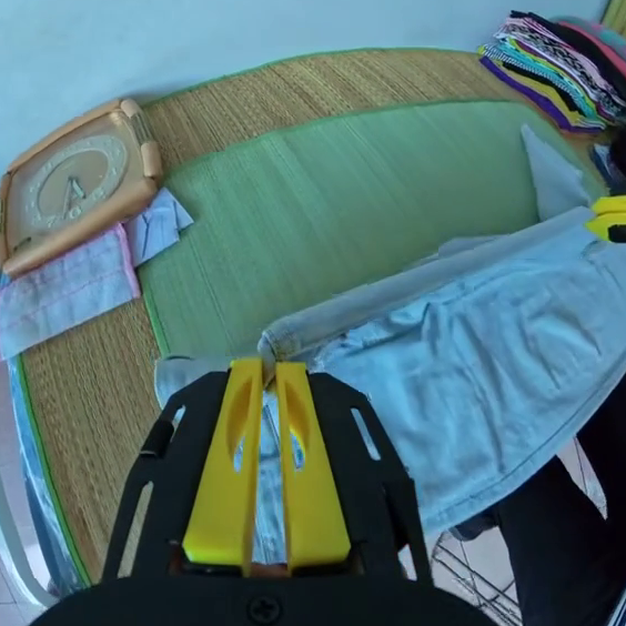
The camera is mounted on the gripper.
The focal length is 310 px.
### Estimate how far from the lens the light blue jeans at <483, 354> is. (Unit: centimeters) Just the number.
43

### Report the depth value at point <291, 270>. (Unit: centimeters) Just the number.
48

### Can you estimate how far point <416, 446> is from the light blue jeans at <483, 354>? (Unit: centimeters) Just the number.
17

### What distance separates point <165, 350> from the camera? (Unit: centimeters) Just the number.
42

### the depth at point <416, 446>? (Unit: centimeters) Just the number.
38

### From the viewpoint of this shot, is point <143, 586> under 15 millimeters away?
No.

